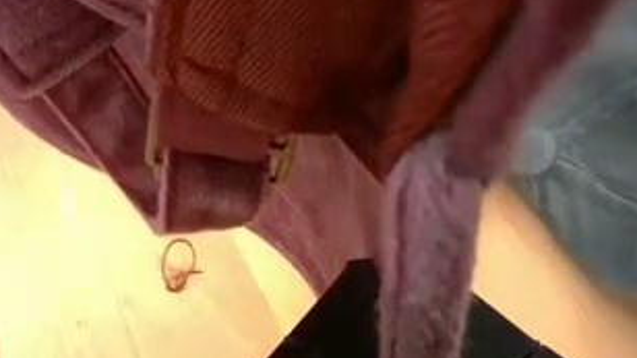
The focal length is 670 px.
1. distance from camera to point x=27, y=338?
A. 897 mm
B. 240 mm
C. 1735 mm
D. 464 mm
B. 240 mm
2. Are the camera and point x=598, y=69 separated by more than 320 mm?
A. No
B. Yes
A. No
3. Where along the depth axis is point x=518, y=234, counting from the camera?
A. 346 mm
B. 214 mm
B. 214 mm
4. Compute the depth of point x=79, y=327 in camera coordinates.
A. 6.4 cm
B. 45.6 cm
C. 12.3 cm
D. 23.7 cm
D. 23.7 cm
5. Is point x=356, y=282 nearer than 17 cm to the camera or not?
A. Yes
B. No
A. Yes
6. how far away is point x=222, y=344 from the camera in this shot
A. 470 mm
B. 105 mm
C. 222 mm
C. 222 mm
